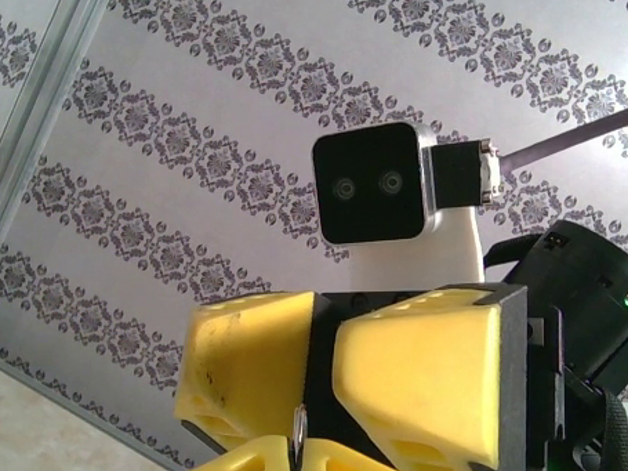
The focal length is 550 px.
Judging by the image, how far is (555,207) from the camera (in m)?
0.646

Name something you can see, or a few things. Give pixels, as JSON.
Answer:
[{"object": "key", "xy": [297, 428]}]

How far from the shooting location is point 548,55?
0.633 m

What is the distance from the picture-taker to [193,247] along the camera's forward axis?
0.688m

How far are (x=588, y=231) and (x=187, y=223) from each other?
0.530 m

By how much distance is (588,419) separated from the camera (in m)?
0.242

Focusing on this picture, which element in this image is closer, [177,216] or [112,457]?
[112,457]

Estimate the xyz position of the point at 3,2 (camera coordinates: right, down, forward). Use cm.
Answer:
(-32.7, -24.5, 56.9)

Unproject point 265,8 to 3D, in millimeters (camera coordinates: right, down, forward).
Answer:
(-58, -267, 656)

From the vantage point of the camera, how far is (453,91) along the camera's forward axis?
645mm

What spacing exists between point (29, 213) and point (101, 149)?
0.435ft

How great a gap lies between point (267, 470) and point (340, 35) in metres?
0.634

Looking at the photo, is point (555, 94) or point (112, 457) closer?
point (112, 457)

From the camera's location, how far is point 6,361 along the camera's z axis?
2.372 ft

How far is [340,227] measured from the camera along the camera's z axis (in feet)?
0.673

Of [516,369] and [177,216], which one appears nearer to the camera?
[516,369]

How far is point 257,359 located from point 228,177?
0.548 m

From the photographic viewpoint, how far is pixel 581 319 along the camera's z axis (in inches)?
8.97
